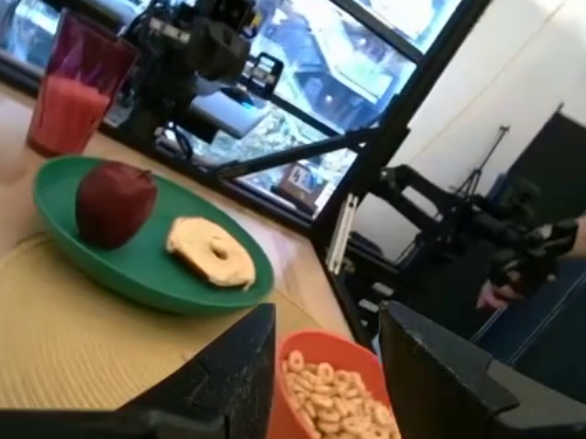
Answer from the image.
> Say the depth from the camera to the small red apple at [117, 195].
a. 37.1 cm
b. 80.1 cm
a
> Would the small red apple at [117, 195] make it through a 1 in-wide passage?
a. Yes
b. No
b
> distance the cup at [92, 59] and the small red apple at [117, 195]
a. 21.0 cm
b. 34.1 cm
a
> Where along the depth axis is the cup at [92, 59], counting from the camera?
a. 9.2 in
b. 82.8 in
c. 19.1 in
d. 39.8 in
c
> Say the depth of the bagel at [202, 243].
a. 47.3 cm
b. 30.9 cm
a
